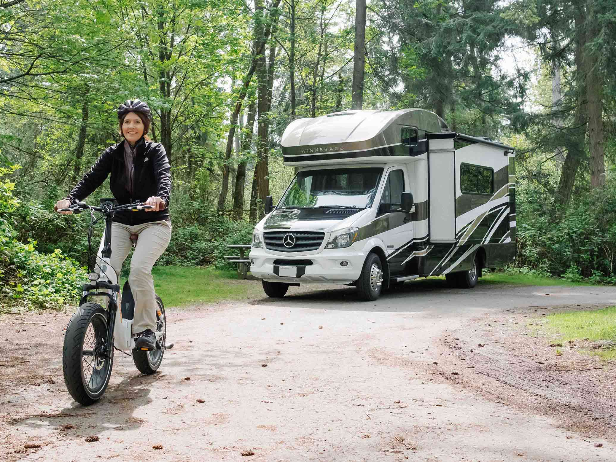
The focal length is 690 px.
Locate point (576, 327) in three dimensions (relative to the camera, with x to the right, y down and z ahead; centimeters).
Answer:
(303, 110, 796)

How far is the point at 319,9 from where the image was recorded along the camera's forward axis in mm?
27199

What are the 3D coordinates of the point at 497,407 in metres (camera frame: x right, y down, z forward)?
(1.34, 1.25, 4.94)

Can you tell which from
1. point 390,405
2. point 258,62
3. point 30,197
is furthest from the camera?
point 258,62

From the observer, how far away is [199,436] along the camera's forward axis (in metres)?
4.07

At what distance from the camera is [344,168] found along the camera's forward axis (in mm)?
12601

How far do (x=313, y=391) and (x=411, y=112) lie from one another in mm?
8478

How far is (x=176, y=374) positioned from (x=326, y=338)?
2.49m

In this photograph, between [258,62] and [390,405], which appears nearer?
[390,405]

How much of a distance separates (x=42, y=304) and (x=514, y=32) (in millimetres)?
16218

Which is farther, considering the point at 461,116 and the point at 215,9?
the point at 461,116

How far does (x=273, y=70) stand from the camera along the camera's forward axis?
2559 cm

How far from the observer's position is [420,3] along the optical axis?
2256 cm

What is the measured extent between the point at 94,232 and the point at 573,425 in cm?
1334

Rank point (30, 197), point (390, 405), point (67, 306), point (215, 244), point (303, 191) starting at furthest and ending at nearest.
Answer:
point (215, 244) > point (30, 197) > point (303, 191) > point (67, 306) > point (390, 405)

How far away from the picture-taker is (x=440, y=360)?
6684mm

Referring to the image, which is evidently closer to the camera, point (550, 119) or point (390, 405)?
point (390, 405)

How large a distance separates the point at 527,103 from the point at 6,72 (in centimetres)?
1642

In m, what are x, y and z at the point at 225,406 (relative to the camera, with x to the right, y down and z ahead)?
(-0.58, 1.23, 4.83)

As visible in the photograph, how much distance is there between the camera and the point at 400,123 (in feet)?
40.9

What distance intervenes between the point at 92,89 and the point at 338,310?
749cm

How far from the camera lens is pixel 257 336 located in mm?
8100

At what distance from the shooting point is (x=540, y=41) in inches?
873
